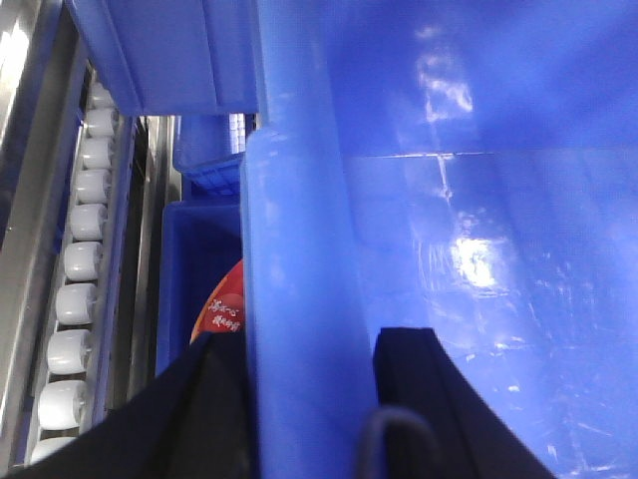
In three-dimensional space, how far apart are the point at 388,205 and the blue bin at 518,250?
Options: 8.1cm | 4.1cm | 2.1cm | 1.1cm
8.1cm
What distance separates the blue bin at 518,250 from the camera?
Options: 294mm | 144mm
294mm
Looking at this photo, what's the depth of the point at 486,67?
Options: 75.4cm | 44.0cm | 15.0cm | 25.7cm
25.7cm
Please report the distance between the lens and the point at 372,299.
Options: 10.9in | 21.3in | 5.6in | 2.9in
10.9in
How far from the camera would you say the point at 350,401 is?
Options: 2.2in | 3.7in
3.7in
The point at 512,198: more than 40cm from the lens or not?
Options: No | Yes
No
